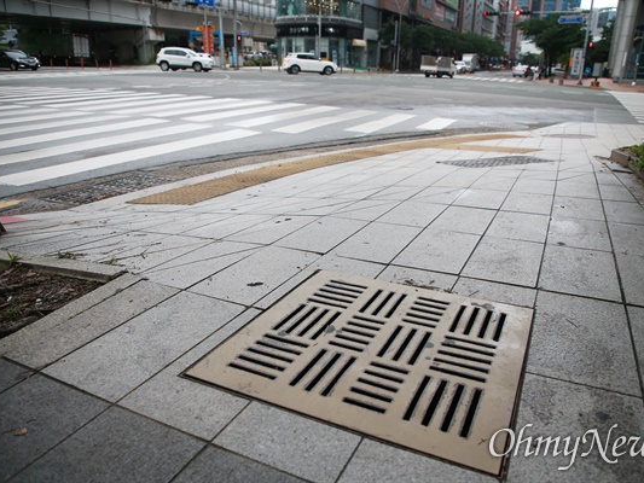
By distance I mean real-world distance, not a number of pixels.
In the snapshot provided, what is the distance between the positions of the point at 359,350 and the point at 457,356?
511 millimetres

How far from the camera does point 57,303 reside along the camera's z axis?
3181 millimetres

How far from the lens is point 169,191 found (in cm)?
655

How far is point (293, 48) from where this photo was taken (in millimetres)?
66722

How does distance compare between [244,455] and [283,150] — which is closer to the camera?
[244,455]

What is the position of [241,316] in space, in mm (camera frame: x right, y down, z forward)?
(-484, 452, 2970)

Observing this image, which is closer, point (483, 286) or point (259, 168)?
point (483, 286)

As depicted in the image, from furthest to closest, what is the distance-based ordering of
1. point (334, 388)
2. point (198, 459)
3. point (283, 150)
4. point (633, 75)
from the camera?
point (633, 75) > point (283, 150) > point (334, 388) > point (198, 459)

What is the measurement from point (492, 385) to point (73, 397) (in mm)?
1941

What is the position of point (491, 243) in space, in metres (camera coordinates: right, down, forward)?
(1.42, 0.02, 4.10)

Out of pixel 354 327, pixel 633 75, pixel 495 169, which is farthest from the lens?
pixel 633 75

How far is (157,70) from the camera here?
1706 inches

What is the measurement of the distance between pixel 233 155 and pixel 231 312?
6654 mm

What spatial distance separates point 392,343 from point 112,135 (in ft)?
31.9

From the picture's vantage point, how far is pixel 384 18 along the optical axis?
76.5m

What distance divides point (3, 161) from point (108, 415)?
788 cm

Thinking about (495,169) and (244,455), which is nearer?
(244,455)

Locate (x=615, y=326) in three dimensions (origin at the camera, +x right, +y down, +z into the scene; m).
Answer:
(1.68, 0.49, 2.79)

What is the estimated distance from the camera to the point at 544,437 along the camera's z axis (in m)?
2.00

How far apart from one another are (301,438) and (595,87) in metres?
42.5

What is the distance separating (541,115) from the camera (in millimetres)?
16411

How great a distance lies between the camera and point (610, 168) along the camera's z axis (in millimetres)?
7247

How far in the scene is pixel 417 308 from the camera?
304cm
